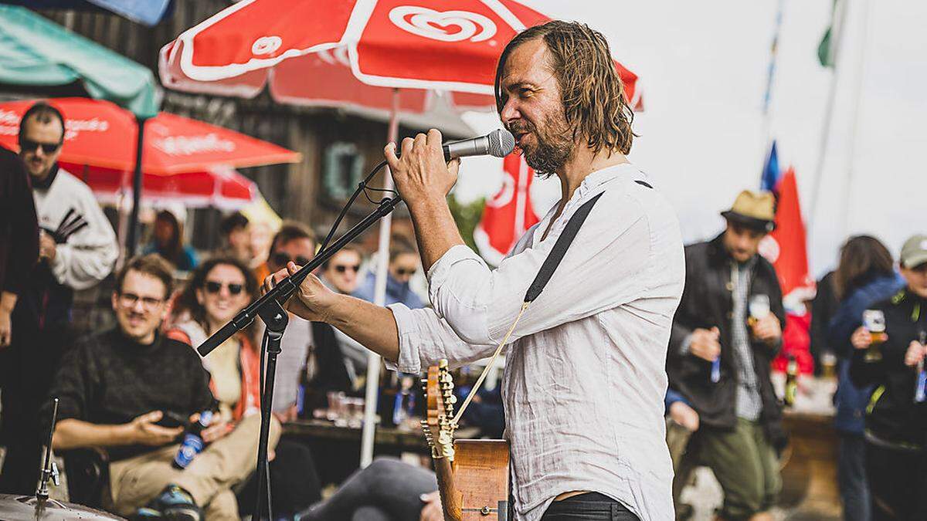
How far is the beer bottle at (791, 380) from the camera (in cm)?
784.4
